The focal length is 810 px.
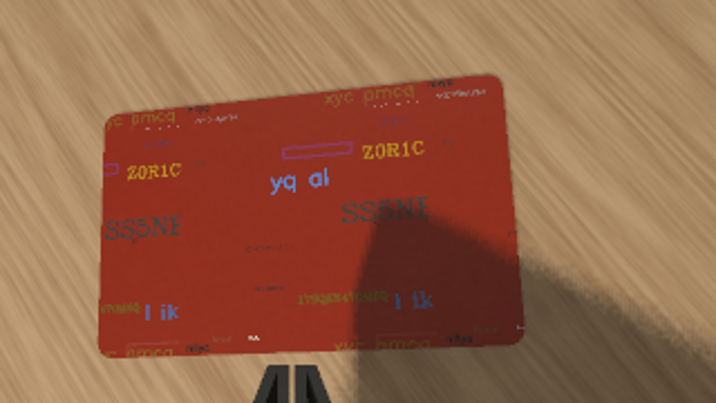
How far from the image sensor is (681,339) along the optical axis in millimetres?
152

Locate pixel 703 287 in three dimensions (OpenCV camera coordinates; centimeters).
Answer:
(6.1, 1.6, 15.4)

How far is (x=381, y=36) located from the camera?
17.4 cm

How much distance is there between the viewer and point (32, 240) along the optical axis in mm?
173

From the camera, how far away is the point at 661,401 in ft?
0.492

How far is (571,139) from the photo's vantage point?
6.43 inches

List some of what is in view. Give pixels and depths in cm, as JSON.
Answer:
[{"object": "card", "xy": [312, 225], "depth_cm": 16.5}]

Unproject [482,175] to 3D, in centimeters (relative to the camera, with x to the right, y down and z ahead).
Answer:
(2.4, -0.5, 16.3)

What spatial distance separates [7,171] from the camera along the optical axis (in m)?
0.177

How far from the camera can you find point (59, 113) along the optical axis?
0.588 ft

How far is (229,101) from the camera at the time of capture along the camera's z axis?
174mm
